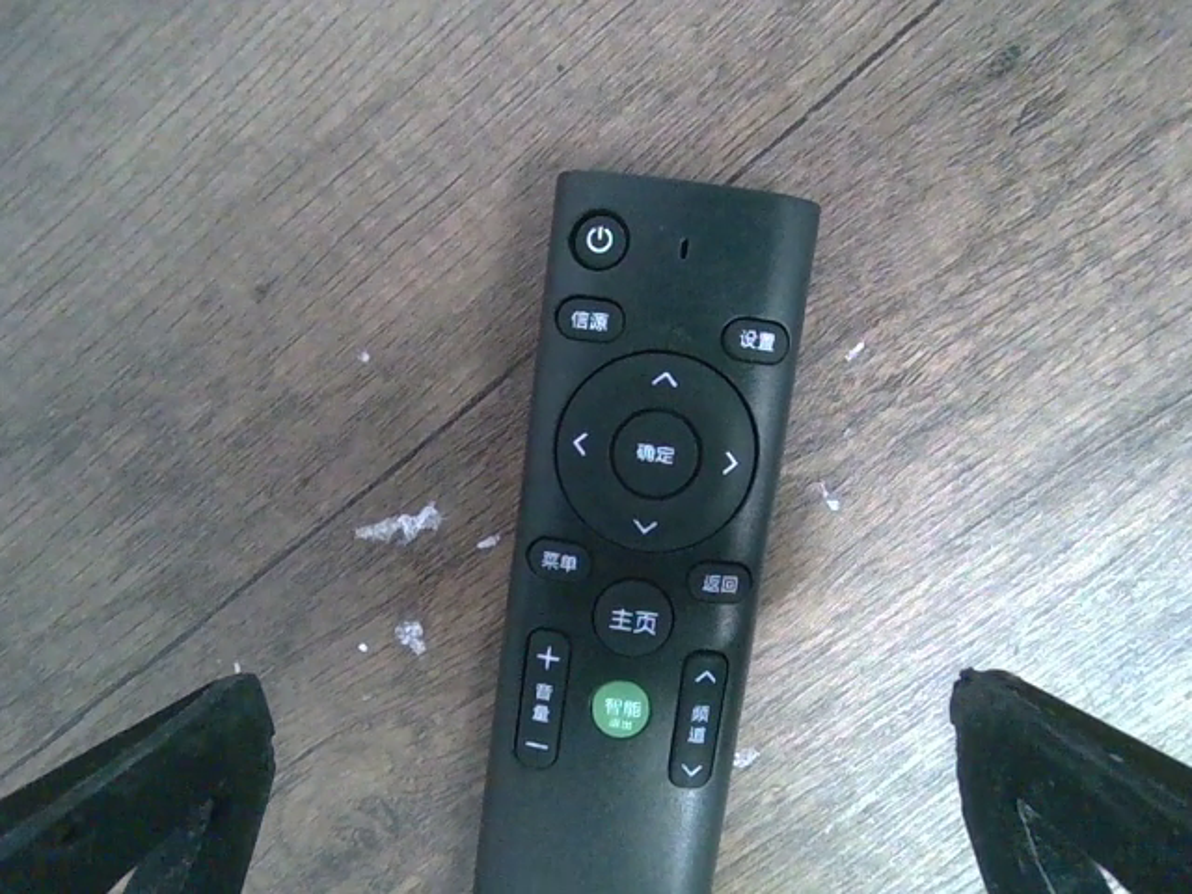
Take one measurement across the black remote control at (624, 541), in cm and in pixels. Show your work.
Real span ≈ 3.8 cm
Edge pixels: (519, 529), (763, 559)
Apparent span = sqrt((763 - 519)^2 + (559 - 529)^2) = 246 px
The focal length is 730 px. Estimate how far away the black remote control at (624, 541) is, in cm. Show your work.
Depth = focal length * real span / apparent span = 730 * 3.8 / 246 = 11.3 cm
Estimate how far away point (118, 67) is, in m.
0.118
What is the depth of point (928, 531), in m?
0.122
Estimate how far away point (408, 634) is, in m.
0.127
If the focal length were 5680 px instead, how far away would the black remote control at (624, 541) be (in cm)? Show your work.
Depth = focal length * real span / apparent span = 5680 * 3.8 / 246 = 87.7 cm
